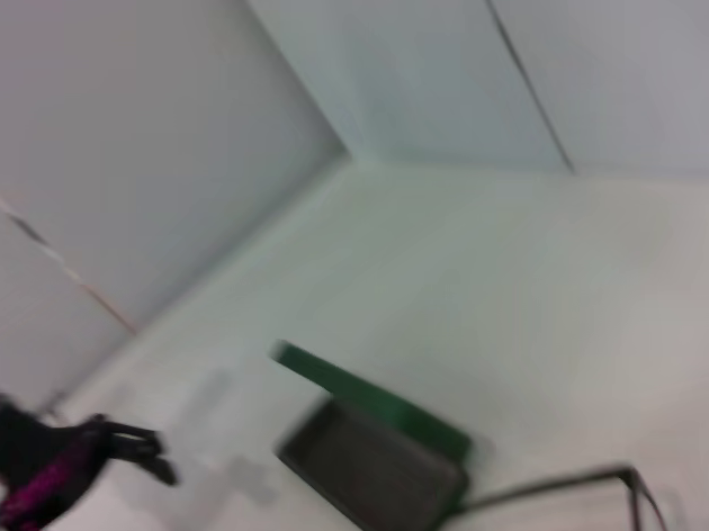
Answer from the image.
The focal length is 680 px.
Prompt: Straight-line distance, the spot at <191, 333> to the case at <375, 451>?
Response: 38.8 cm

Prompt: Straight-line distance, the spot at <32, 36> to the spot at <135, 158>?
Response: 16.7 cm

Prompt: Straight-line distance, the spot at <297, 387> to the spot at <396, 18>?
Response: 35.8 cm

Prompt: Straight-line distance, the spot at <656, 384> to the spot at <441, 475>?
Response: 14.3 cm

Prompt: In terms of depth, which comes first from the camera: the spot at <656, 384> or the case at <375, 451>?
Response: the spot at <656, 384>

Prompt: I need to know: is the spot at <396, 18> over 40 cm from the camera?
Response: yes

